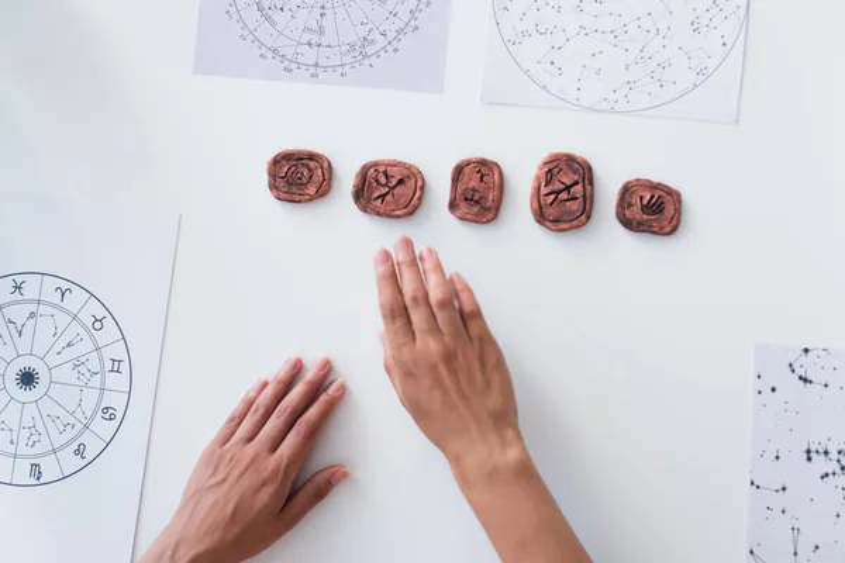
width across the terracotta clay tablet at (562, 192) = 49 millimeters.
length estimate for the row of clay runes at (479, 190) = 330 millimeters.
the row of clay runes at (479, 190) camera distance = 844 millimeters.
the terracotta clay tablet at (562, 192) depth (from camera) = 843 millimeters.
